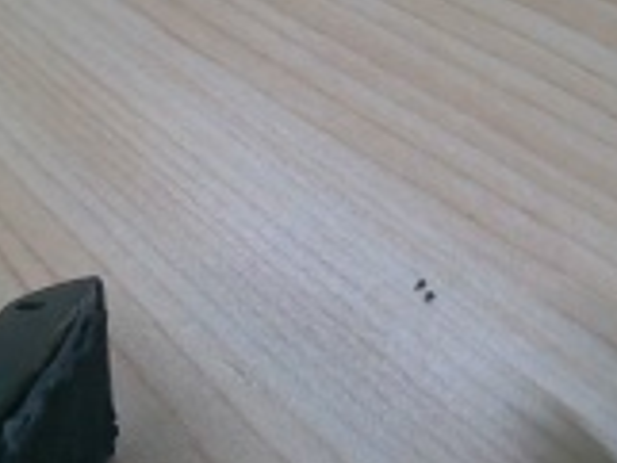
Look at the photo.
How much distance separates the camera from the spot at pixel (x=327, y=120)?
About 13.7 centimeters
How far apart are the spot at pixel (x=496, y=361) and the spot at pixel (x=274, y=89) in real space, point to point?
About 5.8 centimeters
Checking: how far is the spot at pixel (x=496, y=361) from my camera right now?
About 11.5 centimeters
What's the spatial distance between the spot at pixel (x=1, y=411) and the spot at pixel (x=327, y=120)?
About 8.4 centimeters
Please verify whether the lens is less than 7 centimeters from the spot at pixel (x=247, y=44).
No
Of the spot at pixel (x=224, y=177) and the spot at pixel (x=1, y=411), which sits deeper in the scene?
The spot at pixel (x=224, y=177)
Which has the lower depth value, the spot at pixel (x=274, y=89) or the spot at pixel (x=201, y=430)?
The spot at pixel (x=201, y=430)
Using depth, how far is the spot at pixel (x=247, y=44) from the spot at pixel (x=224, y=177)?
About 2.9 centimeters
